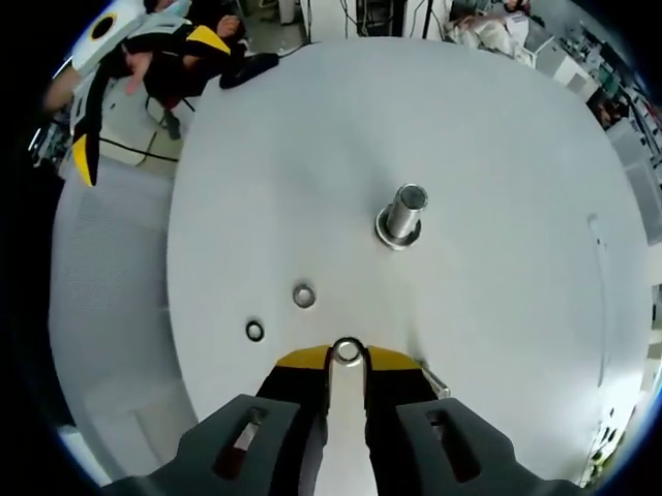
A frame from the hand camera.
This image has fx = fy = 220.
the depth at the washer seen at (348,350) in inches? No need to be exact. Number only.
5
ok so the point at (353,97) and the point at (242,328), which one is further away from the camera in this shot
point at (353,97)
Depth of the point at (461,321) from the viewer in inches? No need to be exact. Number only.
6
